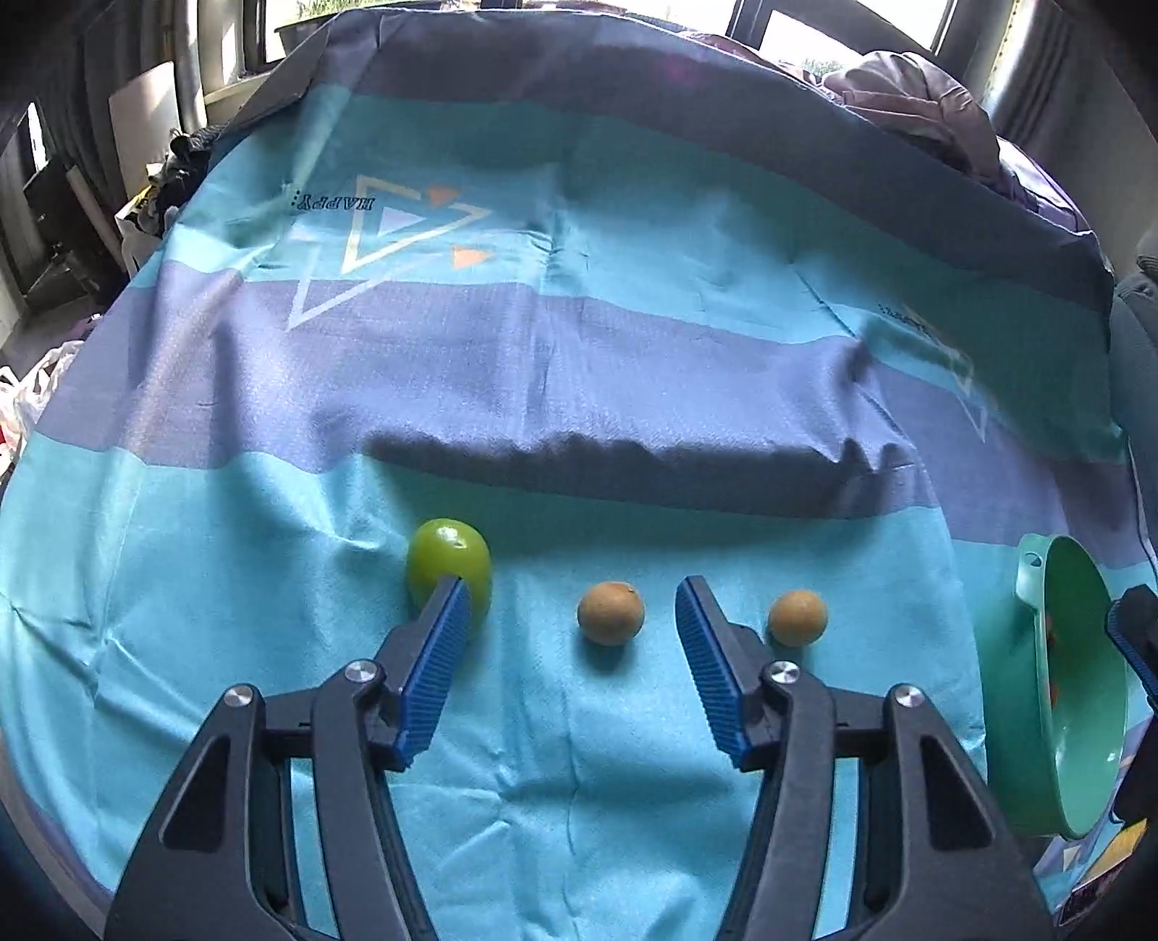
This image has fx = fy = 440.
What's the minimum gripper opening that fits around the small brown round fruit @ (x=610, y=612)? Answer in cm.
Probably around 2.6 cm.
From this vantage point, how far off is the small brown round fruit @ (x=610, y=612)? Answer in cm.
The camera is 15.8 cm from the small brown round fruit @ (x=610, y=612).
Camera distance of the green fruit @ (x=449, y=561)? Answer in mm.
Around 148 mm.
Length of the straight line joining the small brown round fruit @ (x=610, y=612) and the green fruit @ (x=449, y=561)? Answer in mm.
About 61 mm apart.
